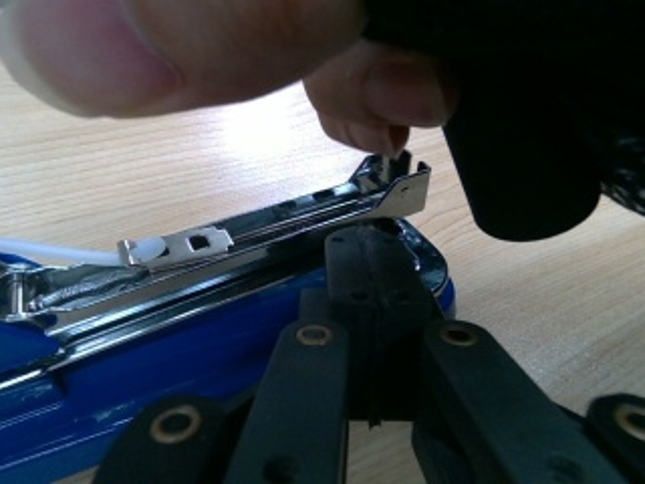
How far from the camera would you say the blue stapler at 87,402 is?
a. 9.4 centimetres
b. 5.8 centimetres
a. 9.4 centimetres

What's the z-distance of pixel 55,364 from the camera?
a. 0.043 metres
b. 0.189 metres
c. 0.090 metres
c. 0.090 metres

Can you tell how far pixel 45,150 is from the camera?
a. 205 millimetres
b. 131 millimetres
a. 205 millimetres

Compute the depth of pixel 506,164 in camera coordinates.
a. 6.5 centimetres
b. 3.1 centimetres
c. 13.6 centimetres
a. 6.5 centimetres

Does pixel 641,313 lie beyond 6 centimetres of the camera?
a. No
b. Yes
b. Yes

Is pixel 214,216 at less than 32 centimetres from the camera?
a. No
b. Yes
b. Yes

